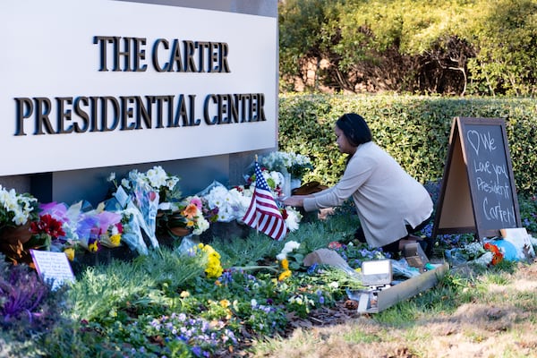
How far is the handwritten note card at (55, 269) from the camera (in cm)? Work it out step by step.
Opposite edges: (39, 250), (54, 289)
Physical span ≈ 23.8 cm
Span in the image = √((54 - 39)² + (289 - 250)²) = 42 px
Focal length ≈ 840 px
Distance from the camera = focal length × physical span / span in the image = 840 × 23.8 / 42 = 476.0 cm
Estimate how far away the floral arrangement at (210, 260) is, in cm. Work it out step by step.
Opposite edges: (202, 243), (217, 278)
Physical span ≈ 23.6 cm
Span in the image = √((217 - 202)² + (278 - 243)²) = 38 px
Distance from the camera = focal length × physical span / span in the image = 840 × 23.6 / 38 = 521.7 cm
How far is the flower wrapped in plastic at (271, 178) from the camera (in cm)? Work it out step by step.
Opposite edges: (244, 176), (283, 185)
Physical span ≈ 36.1 cm
Span in the image = √((283 - 244)² + (185 - 176)²) = 40 px
Distance from the camera = focal length × physical span / span in the image = 840 × 36.1 / 40 = 758.1 cm
